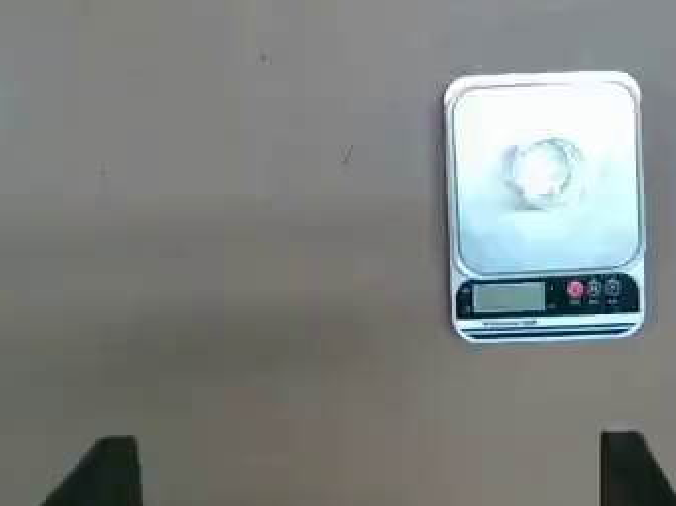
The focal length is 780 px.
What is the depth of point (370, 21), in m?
0.602
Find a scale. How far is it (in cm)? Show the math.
Pixel: (541, 146)
Endpoints: (541, 72), (549, 338)
Size in the image = √((549 − 541)² + (338 − 72)²) = 266 px
True size ≈ 20.2 cm
Depth = focal length × true size / size in the image = 780 × 20.2 / 266 = 59.2 cm
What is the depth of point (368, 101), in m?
0.605
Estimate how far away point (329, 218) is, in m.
0.611
